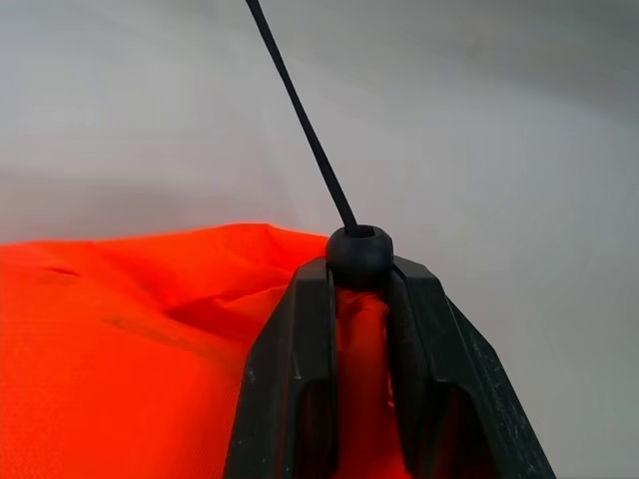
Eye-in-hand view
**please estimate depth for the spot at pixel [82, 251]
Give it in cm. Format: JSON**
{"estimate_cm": 11.3}

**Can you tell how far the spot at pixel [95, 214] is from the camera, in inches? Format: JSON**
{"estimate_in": 4.6}

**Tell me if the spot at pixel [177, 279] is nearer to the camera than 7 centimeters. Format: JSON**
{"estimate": false}

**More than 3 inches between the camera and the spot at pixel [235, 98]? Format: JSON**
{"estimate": true}

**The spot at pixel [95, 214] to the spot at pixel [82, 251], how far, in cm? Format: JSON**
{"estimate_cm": 1.3}

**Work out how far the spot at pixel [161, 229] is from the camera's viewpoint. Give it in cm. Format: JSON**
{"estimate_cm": 11.8}

